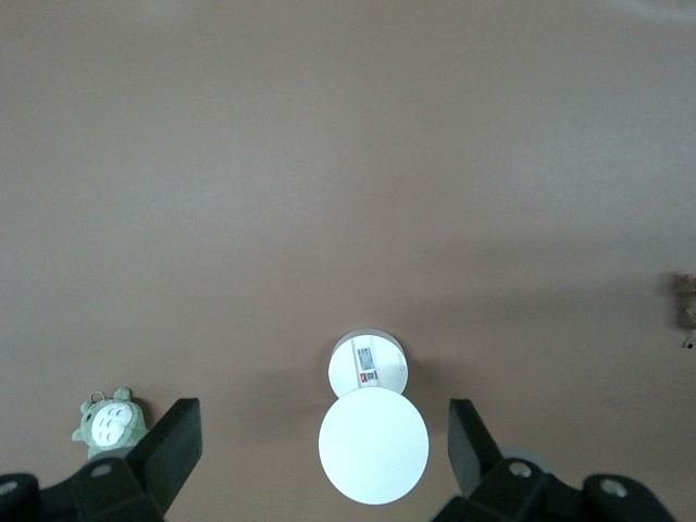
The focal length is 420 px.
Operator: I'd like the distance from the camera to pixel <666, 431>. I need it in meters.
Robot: Its depth is about 0.655 m.
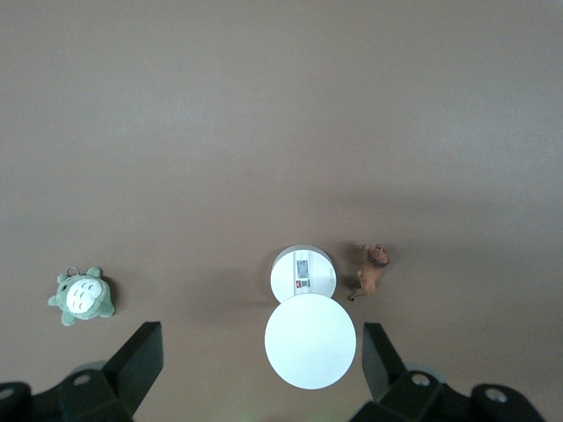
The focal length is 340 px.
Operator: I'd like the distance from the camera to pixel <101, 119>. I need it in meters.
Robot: Its depth is about 0.600 m.
